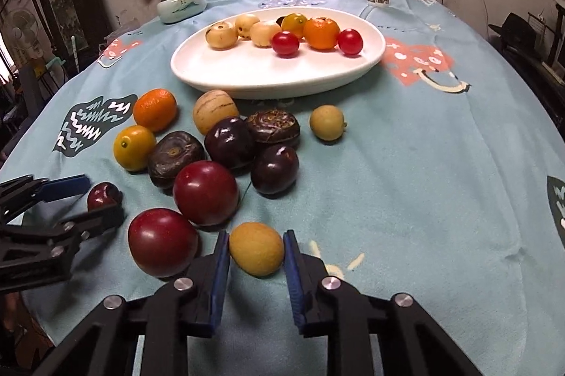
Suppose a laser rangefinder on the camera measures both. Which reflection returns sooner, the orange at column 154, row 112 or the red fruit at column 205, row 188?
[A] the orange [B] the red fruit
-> B
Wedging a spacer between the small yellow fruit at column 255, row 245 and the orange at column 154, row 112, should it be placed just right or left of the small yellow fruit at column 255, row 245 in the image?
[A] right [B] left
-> B
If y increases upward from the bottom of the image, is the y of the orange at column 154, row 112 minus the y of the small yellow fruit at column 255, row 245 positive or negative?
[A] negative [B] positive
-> B
